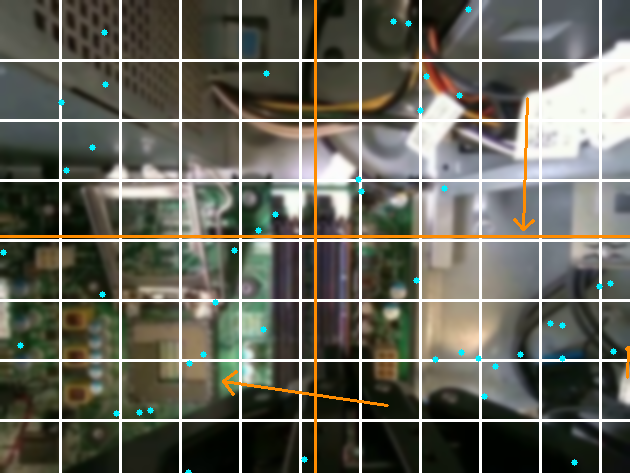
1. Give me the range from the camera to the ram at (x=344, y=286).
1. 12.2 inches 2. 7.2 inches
2
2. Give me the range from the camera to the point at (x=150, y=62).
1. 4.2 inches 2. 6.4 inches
1
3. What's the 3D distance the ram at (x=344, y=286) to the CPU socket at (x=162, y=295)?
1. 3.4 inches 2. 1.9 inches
1
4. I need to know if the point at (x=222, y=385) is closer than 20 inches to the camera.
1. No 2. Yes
2
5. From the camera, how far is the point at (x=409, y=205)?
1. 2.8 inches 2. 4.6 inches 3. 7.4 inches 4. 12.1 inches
3
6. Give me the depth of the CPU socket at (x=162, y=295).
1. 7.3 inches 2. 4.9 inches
1
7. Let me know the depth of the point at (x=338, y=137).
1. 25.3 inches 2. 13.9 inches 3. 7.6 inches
3
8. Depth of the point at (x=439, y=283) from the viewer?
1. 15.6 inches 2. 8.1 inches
2
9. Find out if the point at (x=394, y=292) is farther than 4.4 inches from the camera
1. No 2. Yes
2
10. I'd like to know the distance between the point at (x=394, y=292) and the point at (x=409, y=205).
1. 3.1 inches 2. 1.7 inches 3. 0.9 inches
2
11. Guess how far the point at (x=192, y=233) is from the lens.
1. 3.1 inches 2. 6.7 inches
2
